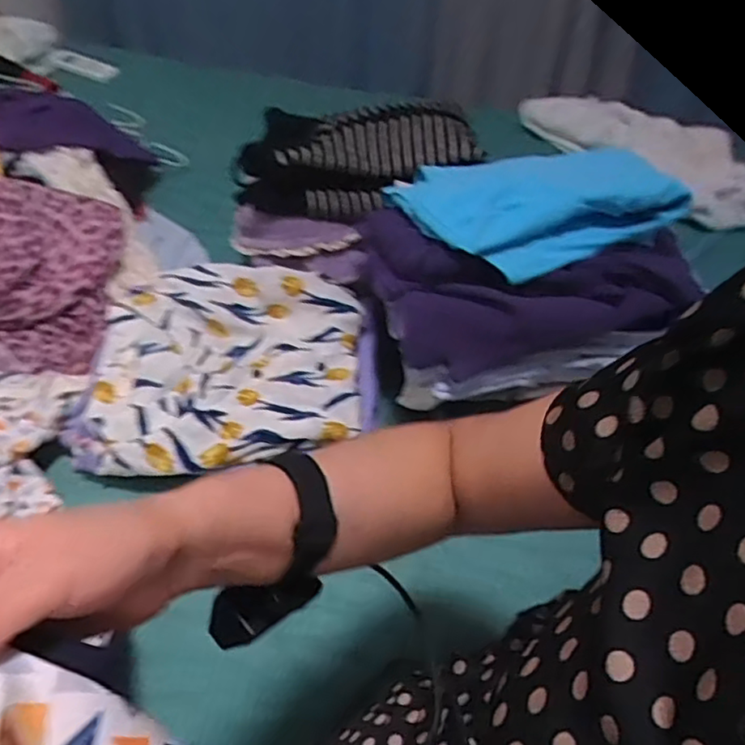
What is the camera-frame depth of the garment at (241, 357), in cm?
72.5
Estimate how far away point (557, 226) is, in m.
0.654
